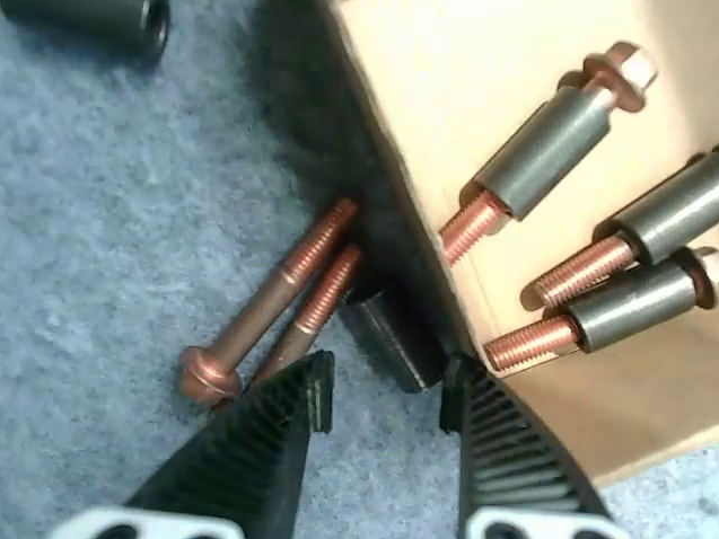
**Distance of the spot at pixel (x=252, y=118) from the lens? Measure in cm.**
14.5 centimetres.

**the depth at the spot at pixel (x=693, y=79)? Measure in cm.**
14.9 centimetres.

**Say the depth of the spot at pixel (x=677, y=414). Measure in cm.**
12.9 centimetres.

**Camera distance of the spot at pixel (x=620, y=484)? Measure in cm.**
18.4 centimetres.

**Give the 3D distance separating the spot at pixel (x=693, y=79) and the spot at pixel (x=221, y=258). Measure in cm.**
15.0 centimetres.

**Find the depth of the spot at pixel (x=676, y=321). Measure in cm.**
16.0 centimetres.

